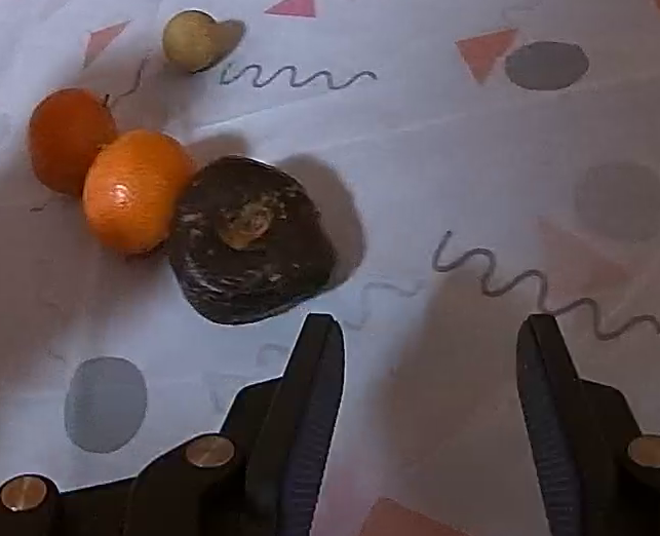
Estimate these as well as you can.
nearer the camera? the point at (196, 28) or the point at (396, 310)
Of the point at (196, 28) and the point at (396, 310), nearest the camera position is the point at (396, 310).

Let me know the depth of the point at (526, 336).
Measured from the camera, the point at (526, 336) is 115 millimeters away.

Can you tell if the point at (440, 352) is more than 300 millimeters away from the camera?
No.

i need the depth for the point at (397, 354)
Measured from the camera, the point at (397, 354) is 170 millimeters away.

What's the range from the camera to the point at (13, 392)?
The camera is separated from the point at (13, 392) by 194 millimeters.

please estimate depth for the point at (31, 288)
The distance between the lens and the point at (31, 288) is 216 millimeters.

